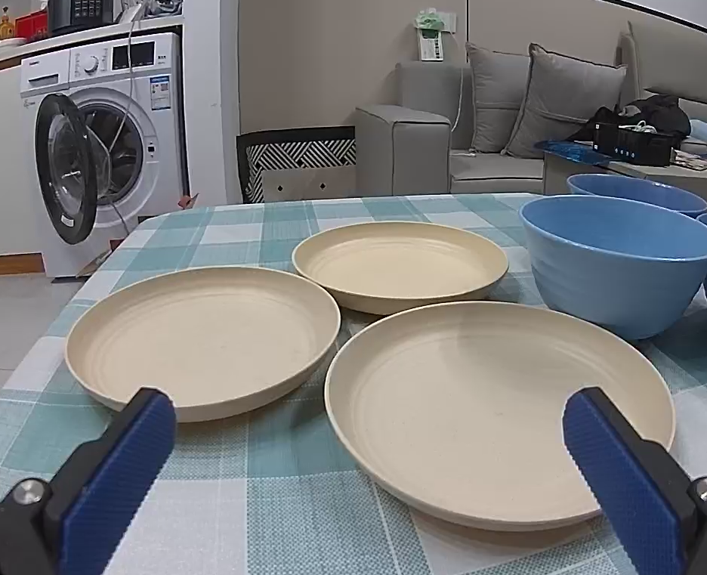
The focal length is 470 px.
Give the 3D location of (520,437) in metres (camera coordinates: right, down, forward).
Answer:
(0.089, 0.082, 0.232)

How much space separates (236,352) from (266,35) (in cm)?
188.2

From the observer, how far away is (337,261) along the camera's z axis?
470 mm

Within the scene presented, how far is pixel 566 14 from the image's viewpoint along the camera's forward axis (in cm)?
185.5

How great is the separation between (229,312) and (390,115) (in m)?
1.222

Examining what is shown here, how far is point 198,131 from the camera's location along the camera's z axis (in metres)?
1.426

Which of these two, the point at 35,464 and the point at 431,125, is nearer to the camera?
the point at 35,464

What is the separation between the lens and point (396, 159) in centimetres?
130.8

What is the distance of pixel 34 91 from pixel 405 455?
1673mm

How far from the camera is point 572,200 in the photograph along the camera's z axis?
1.267ft

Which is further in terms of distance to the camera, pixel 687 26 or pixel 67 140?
pixel 687 26

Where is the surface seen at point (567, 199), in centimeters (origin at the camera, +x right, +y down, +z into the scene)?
(19.5, -7.8, 38.6)

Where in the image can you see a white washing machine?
(106, 147)

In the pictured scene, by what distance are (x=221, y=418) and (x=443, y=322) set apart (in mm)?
163

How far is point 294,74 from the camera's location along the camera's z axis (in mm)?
1874

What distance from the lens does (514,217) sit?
63.6 centimetres

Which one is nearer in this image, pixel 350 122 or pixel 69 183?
pixel 69 183

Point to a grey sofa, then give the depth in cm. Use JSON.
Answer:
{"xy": [407, 146], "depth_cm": 128.8}

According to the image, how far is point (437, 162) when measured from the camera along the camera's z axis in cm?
132.3
